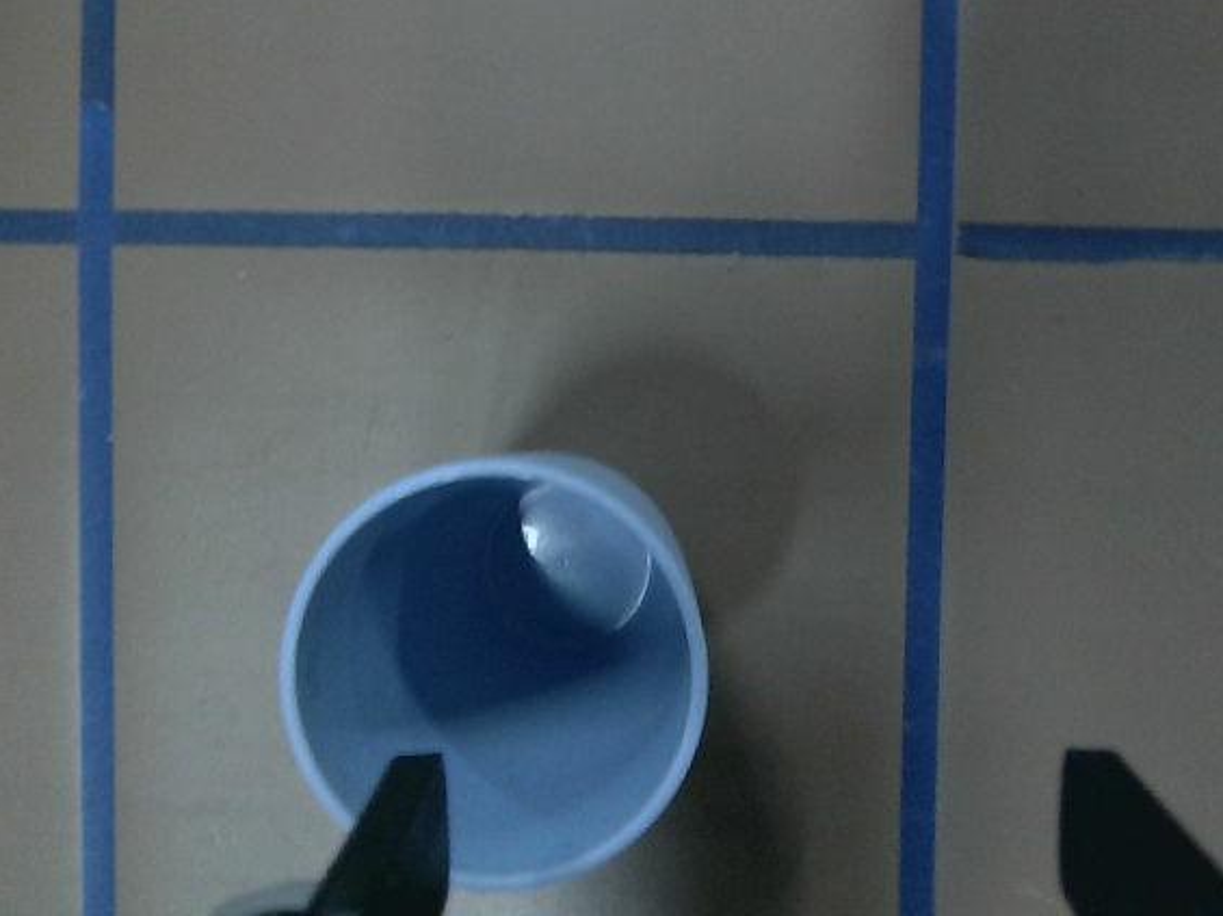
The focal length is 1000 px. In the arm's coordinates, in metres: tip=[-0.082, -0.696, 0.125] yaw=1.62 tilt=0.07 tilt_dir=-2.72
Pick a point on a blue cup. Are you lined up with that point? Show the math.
Blue cup: pixel (494, 618)
Going straight down, the gripper lands at: (736, 587)
Offset right in the picture ≈ -0.066 m
Offset up in the picture ≈ -0.006 m
Picture right, in the arm's axes = (cos(yaw), sin(yaw)) = (cos(1.62), sin(1.62)) = (-0.049, 0.999)
Picture up, in the arm's axes = (-sin(yaw), cos(yaw)) = (-0.999, -0.049)
Move = offset right * picture right + offset up * picture up = -0.066 * (-0.049, 0.999) + (-0.006) * (-0.999, -0.049) = (0.009, -0.066) m
Goal = tip + move = (-0.082, -0.696) + (0.009, -0.066) = (-0.073, -0.762) m
Length of the move = sqrt(0.009^2 + (-0.066)^2) = 0.067 m
Lined up (within 0.02 m)? 0.067 >= 0.02, so no
